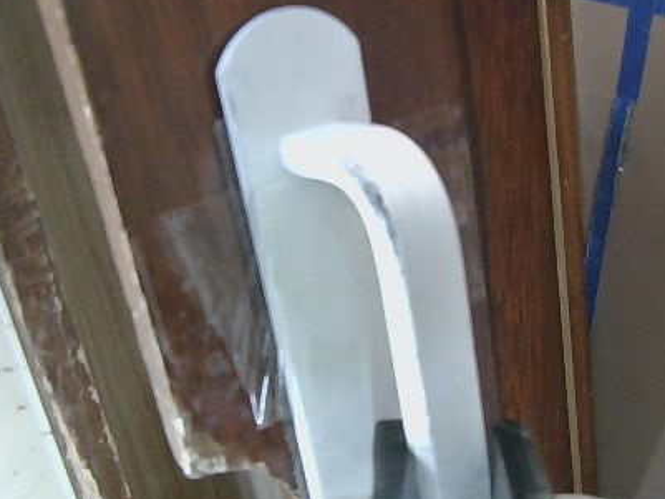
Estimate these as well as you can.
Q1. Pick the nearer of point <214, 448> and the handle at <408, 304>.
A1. handle at <408, 304>

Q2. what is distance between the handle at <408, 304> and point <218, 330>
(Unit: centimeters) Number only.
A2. 4.0

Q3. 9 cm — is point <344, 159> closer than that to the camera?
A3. No

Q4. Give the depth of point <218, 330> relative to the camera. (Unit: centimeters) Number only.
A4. 14.4

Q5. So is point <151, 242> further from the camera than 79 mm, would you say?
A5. Yes

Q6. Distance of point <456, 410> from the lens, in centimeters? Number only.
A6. 13.0

